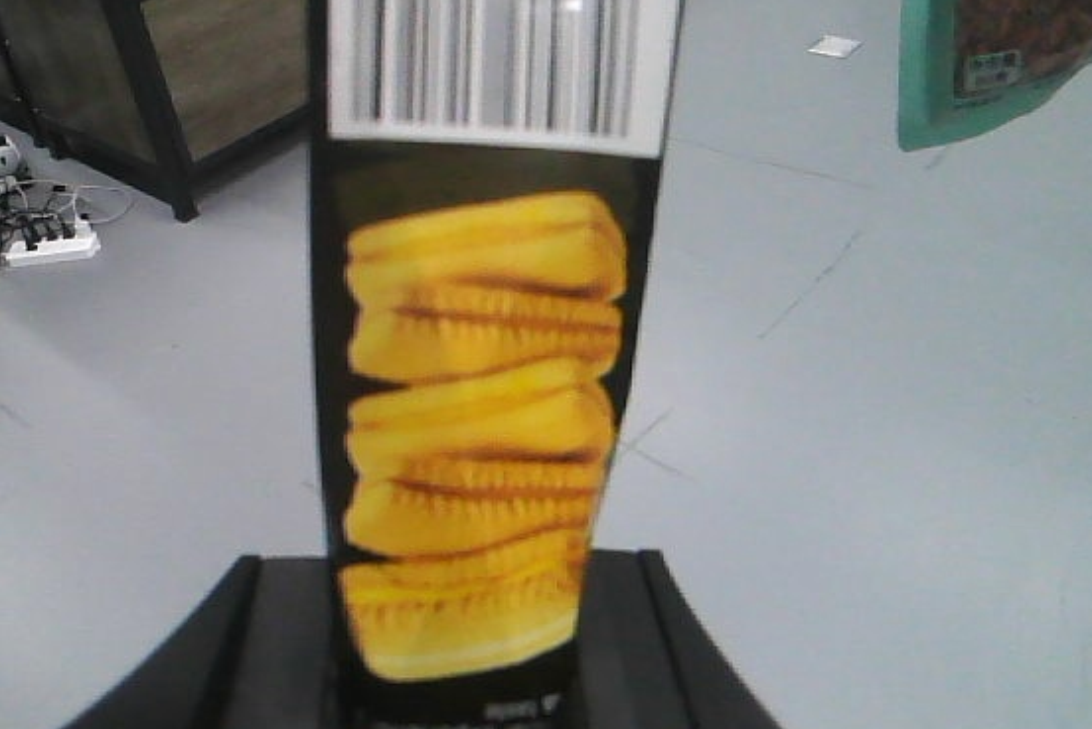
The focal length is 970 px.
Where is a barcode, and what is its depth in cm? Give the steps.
Location: (474, 36)
Edge pixels: (330, 42), (674, 42)
Apparent size = 674 − 330 = 344 px
Actual size ≈ 2.6 cm
Distance from the camera = focal length × actual size ÷ apparent size = 970 × 2.6 ÷ 344 = 7.3 cm
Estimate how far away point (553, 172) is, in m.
0.076
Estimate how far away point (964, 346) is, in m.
1.730
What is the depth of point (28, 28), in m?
2.447
